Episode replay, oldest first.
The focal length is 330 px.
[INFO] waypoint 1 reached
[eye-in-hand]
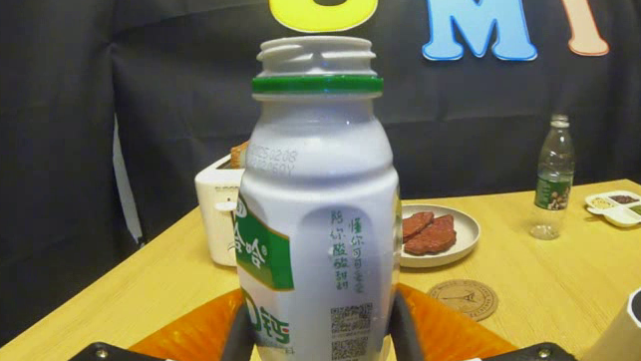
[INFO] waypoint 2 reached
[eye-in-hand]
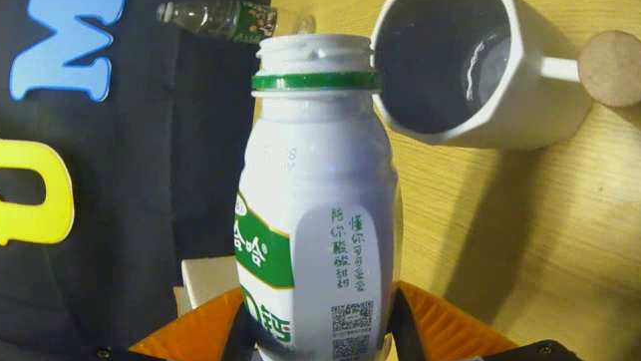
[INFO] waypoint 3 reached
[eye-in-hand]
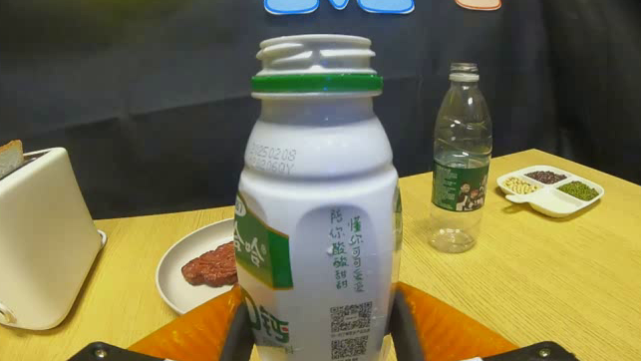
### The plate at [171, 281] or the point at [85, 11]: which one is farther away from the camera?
Measured from the camera, the farther of the plate at [171, 281] and the point at [85, 11] is the point at [85, 11].

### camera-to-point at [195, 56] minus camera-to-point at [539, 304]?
Behind the point at [539, 304], at a greater camera distance, sits the point at [195, 56], by 26.1 cm.

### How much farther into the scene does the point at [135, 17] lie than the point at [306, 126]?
The point at [135, 17] is farther from the camera than the point at [306, 126] by 33.2 cm.

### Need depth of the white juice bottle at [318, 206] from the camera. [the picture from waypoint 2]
From the look of it, the white juice bottle at [318, 206] is 8.5 cm from the camera.

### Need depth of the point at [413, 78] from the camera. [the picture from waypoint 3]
The picture puts the point at [413, 78] at a depth of 64.8 cm.

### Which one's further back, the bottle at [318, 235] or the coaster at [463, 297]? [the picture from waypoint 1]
Of the bottle at [318, 235] and the coaster at [463, 297], the more distant from the viewpoint is the coaster.

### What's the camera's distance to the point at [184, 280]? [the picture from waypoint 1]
The point at [184, 280] sits 40.2 cm from the camera.

